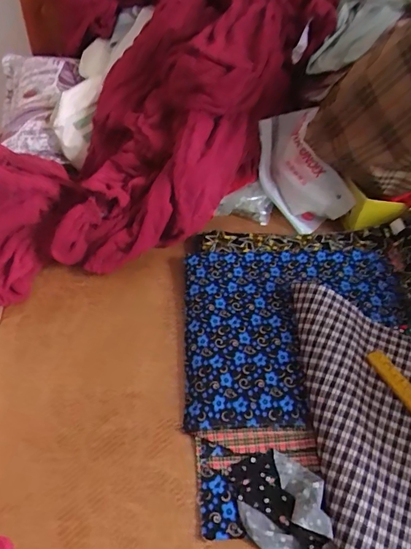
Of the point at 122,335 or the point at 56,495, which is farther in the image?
the point at 122,335

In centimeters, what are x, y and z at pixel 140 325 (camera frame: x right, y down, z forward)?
(-10.2, 8.0, 67.2)

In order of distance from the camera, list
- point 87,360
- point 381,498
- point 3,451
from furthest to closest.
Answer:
point 87,360 > point 3,451 > point 381,498

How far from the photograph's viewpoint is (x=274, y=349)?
2.003 feet

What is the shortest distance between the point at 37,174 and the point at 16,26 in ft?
1.659

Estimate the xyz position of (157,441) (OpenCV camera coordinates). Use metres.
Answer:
(-0.062, 0.215, 0.551)

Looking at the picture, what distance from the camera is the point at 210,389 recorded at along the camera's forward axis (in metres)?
0.581

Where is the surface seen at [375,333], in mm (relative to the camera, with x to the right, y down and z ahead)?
(242, 84, 610)

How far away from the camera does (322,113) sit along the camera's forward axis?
0.727 metres

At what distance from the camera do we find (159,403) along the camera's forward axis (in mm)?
588

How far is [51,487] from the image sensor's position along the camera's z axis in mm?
519

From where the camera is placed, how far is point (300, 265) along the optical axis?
709 mm

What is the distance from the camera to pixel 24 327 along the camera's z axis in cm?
68.8

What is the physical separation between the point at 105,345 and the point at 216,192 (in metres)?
0.308

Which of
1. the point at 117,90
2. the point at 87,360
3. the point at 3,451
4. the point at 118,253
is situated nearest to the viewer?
the point at 3,451

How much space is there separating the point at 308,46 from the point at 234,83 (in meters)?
0.207

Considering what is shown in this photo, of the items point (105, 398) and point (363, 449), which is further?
point (105, 398)

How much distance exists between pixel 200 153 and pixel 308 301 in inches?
11.06

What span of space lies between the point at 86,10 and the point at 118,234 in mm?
526

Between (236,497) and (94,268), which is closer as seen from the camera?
(236,497)

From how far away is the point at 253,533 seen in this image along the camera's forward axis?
18.69 inches

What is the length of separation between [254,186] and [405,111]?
300 mm

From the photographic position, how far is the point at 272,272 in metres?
0.697
